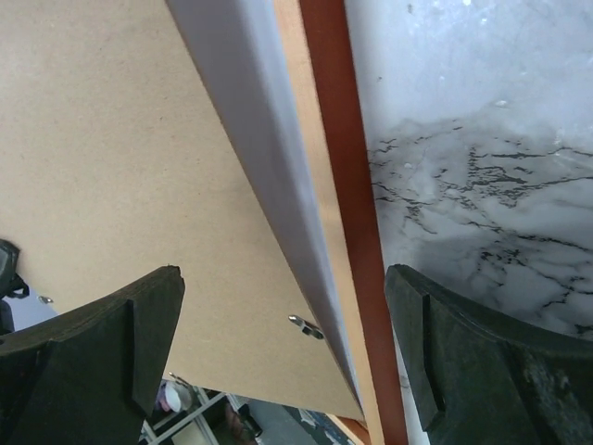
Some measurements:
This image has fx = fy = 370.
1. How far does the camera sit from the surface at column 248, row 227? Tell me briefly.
Roughly 0.190 meters from the viewpoint.
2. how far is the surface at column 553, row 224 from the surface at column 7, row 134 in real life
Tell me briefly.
0.286 meters
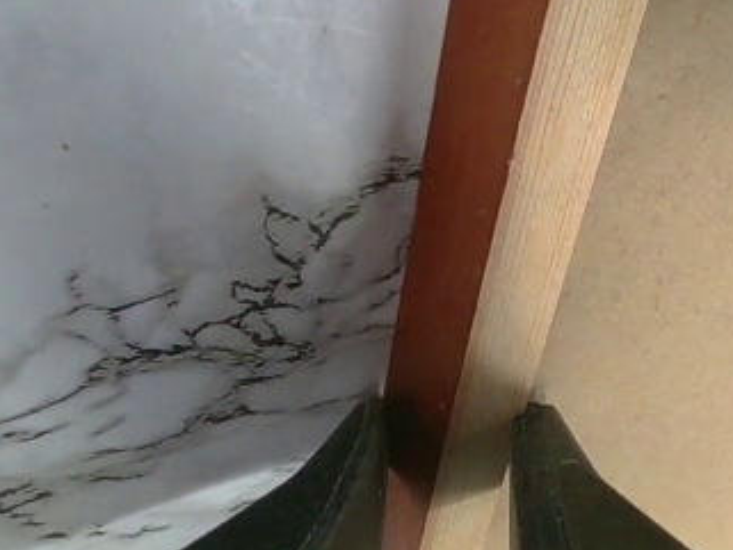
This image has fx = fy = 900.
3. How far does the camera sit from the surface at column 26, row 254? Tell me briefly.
Roughly 0.108 meters from the viewpoint.
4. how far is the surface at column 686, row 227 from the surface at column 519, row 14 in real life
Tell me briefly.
0.057 meters
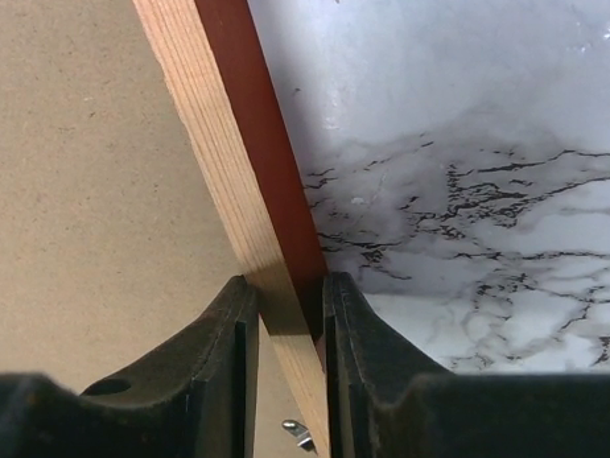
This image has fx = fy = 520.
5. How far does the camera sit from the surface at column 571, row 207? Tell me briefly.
Roughly 0.112 meters from the viewpoint.
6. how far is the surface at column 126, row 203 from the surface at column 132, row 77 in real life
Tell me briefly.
0.044 meters
